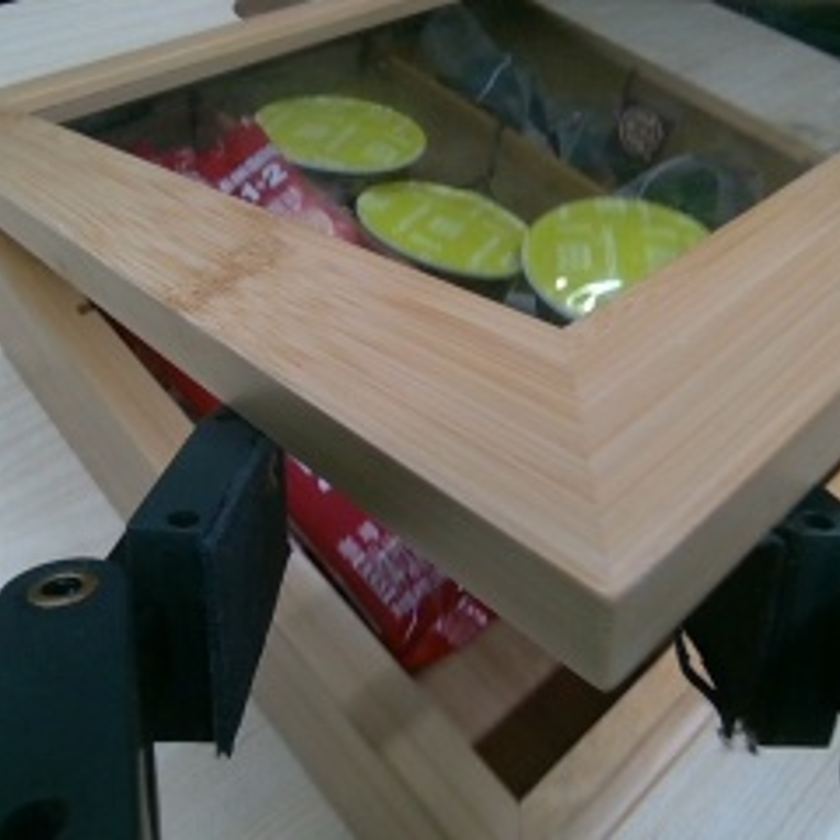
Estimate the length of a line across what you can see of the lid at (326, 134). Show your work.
Actual span ≈ 4.6 cm
Endpoints: (271, 134), (421, 134)
Span in pixels = 421 − 271 = 150 px
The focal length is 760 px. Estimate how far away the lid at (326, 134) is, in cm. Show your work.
Distance from the camera = focal length × actual span ÷ span in pixels = 760 × 4.6 ÷ 150 = 23.3 cm
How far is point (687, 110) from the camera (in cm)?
25.8
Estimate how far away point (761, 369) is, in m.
0.074
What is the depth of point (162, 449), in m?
0.149
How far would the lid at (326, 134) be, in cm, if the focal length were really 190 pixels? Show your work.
Distance from the camera = focal length × actual span ÷ span in pixels = 190 × 4.6 ÷ 150 = 5.8 cm
